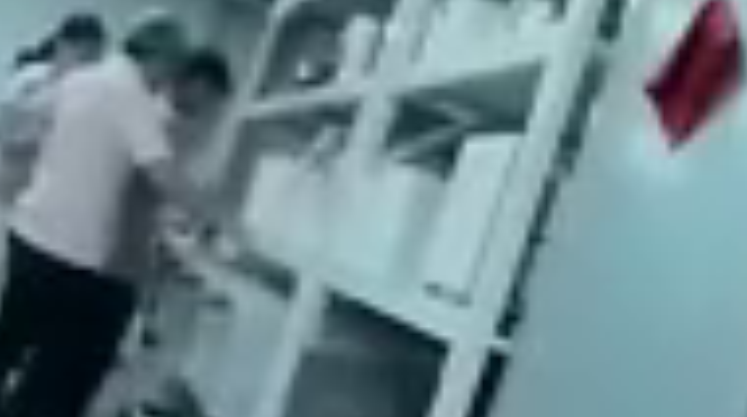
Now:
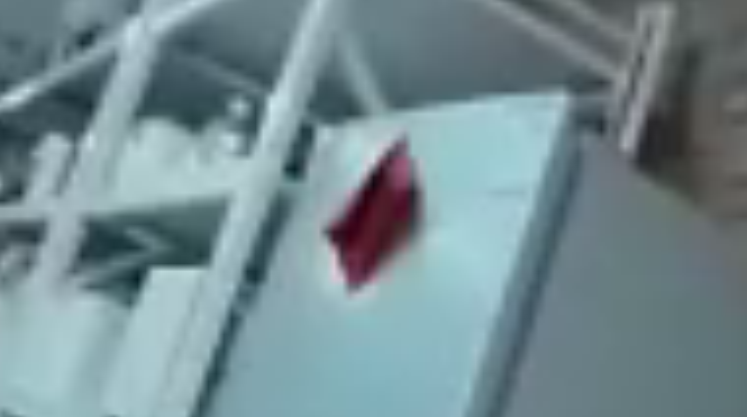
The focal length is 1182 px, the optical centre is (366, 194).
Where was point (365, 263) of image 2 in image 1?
[685, 121]
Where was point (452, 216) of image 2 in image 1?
out of view
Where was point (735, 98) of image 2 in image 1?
out of view
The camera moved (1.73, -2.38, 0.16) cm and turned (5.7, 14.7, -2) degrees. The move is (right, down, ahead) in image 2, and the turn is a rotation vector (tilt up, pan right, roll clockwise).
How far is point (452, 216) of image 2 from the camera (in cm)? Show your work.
Match in image 1: out of view, so can't triangulate
Estimated depth ≈ 125.4 cm
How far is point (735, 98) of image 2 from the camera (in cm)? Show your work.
Match in image 1: out of view, so can't triangulate
Estimated depth ≈ 187.1 cm
